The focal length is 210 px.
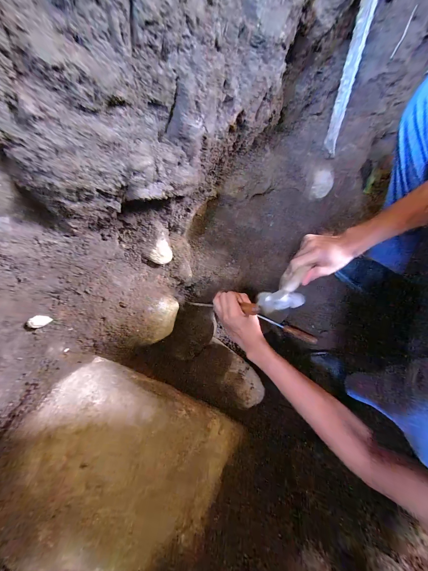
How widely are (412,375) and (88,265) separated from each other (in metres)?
0.67

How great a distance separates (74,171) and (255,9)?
1.071 ft

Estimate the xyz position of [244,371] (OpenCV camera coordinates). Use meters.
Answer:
(0.066, 0.185, 0.448)

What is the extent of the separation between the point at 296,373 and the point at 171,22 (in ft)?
1.68

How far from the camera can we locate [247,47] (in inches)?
12.05

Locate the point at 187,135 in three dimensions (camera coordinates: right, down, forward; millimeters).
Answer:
(-39, -223, 310)

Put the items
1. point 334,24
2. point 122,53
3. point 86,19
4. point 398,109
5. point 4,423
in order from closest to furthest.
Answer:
point 86,19 → point 122,53 → point 4,423 → point 334,24 → point 398,109

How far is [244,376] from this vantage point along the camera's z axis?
1.451 feet

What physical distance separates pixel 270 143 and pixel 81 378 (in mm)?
642

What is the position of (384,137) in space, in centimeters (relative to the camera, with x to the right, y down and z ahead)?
(61.5, -53.3, 75.4)

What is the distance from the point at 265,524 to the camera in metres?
0.36

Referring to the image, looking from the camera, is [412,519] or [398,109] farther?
[398,109]

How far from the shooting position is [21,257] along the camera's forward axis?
0.956 feet

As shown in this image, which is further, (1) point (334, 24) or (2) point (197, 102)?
(1) point (334, 24)

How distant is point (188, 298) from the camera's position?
550mm

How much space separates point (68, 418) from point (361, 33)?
76.7cm

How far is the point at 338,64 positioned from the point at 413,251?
49.4 cm

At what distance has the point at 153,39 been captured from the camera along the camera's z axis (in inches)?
8.85

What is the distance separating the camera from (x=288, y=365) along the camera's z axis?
15.57 inches

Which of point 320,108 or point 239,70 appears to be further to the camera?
point 320,108

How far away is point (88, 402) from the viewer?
250mm

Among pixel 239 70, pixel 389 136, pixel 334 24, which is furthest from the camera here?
pixel 389 136

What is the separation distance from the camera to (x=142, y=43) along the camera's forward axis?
0.22 meters
